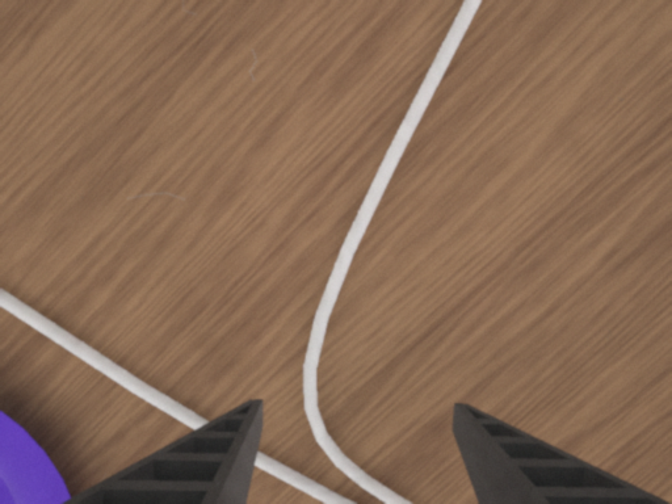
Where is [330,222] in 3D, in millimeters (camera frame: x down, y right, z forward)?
(-11, -2, 163)

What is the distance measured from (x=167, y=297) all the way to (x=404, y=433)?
0.368 feet

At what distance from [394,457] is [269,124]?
0.14m

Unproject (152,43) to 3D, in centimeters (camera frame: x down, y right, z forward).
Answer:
(-7.5, -6.6, 15.2)

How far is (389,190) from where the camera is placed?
0.530 feet

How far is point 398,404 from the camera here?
175 millimetres

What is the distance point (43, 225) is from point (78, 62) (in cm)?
6.2

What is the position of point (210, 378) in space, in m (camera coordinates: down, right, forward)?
(0.051, -0.051, 0.171)

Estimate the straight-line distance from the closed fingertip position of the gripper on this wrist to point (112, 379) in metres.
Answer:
0.10

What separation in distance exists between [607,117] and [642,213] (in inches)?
1.58

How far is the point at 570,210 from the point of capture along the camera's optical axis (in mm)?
164

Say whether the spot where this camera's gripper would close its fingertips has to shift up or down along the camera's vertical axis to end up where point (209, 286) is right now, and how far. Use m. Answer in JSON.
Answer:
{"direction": "up", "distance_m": 0.046}

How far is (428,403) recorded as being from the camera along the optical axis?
0.574 feet

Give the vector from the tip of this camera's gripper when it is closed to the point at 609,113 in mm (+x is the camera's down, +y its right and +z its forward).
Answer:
(-112, 95, 3)

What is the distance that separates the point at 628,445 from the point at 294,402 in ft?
0.47

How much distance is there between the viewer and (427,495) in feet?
0.59

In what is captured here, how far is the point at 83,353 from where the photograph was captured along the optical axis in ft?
0.54

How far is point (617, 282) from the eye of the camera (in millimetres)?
169

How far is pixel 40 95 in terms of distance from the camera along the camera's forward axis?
15.4 cm

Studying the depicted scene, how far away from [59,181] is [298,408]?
0.420 ft

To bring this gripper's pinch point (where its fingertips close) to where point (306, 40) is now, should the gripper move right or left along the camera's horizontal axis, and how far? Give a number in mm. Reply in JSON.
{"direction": "left", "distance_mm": 19}

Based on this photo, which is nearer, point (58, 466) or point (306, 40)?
point (306, 40)

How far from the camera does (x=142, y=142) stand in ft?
0.52
